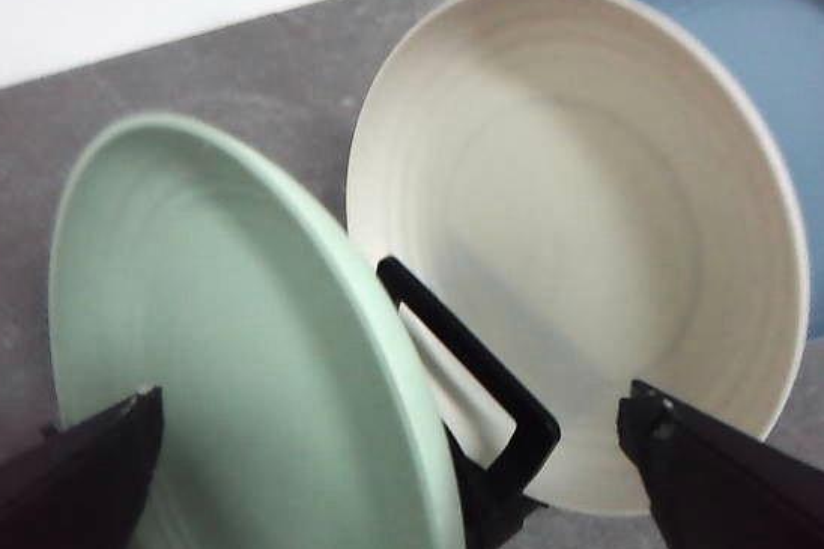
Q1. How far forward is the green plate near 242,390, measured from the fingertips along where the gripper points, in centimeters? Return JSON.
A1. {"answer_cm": 8.6}

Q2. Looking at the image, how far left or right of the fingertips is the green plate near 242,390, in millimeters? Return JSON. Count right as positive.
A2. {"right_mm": -51}

